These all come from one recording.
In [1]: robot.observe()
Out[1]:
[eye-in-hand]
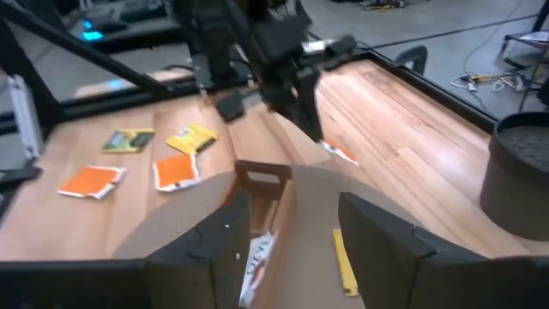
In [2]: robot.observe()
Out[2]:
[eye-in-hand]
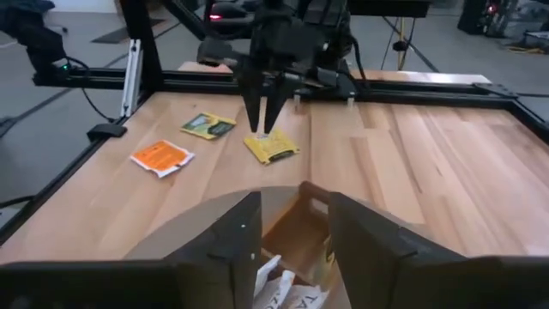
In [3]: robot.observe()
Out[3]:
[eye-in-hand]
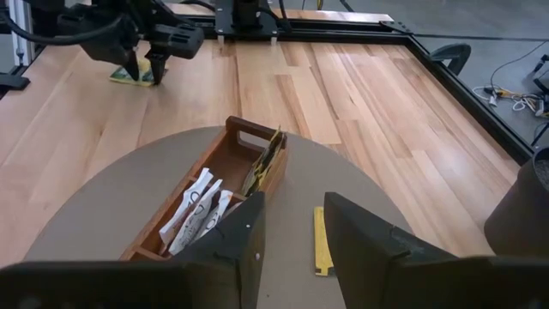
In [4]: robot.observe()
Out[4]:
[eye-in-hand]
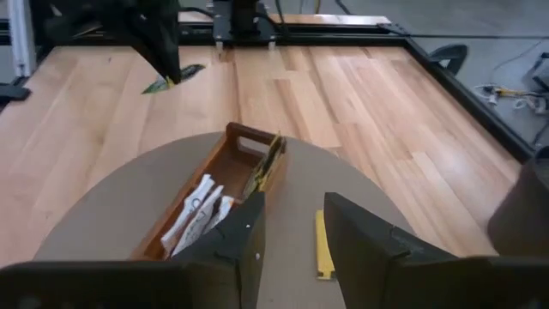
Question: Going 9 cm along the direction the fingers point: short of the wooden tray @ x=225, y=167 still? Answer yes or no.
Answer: Yes

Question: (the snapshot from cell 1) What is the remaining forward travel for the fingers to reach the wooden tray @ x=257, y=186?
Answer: About 21.4 cm

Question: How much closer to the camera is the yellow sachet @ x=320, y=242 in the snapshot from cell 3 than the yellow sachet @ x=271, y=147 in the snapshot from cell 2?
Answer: 15.2 cm

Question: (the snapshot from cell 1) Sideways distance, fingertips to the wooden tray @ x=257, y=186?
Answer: 3.0 cm to the left

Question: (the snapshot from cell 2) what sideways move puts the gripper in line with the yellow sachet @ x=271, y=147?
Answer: 1.2 cm to the left

